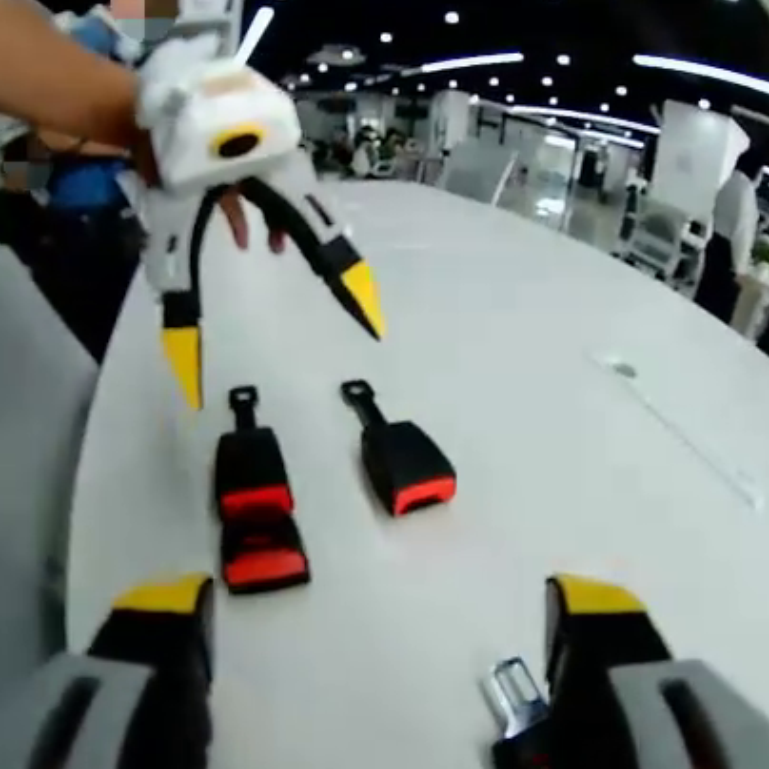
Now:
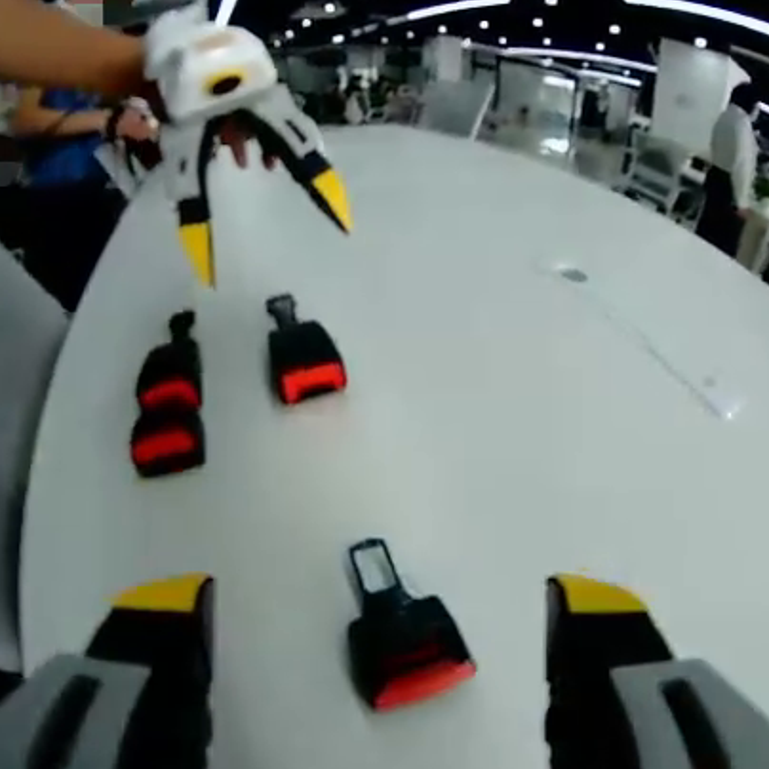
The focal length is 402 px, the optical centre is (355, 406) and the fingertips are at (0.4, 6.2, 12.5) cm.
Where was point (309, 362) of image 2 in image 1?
[422, 476]
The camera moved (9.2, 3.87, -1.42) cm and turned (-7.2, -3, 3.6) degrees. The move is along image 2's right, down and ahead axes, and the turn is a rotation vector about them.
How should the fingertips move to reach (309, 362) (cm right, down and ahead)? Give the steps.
In image 1: (422, 476)
Lens distortion: small
Without the rotation = (422, 476) rotated by (7.2, 3, -3.6) degrees = (446, 420)
Disparity in x = 446 - 309 = 137 px
Pixels from centre = 446 - 355 = 91 px
Depth = (focal length * move right - pixels from centre * move ahead) / disparity = (402 * 9.2 - 91 * (-1.42)) / 137 = (3698.4 - (-129.22)) / 137 = 3827.62 / 137 = 27.9 cm
Right of the camera = (x - centre x) * depth / focal length = (309 - 355) * 27.9 / 402 = -3.2 cm
Down from the camera = (y - centre y) * depth / focal length = (362 - 406) * 27.9 / 402 = -3.1 cm
Offset = (right, down, depth) - fingertips = (-3.2, -3.1, 27.9) - (0.4, 6.2, 12.5) = (-3.6, -9.3, 15.4) cm
If I closed now, would that point be between the fingertips? no
